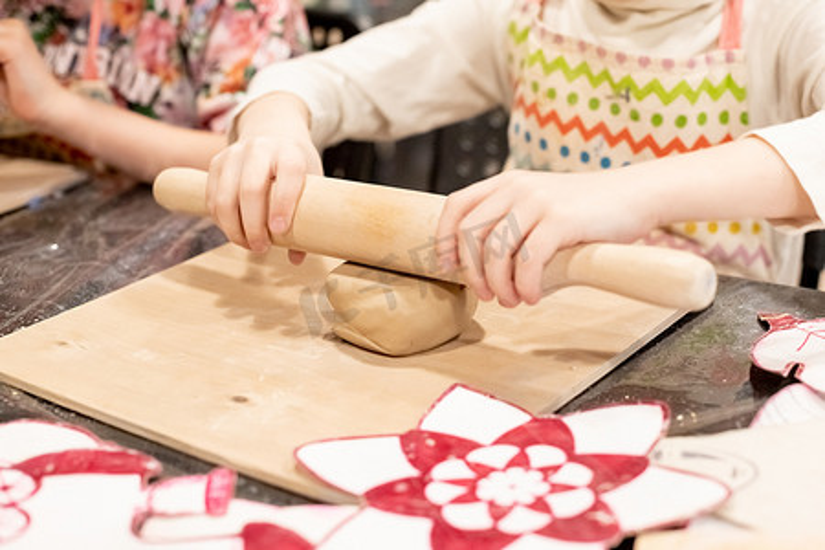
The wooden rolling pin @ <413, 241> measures 5 centimetres across.
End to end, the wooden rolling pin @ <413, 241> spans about 34 centimetres.
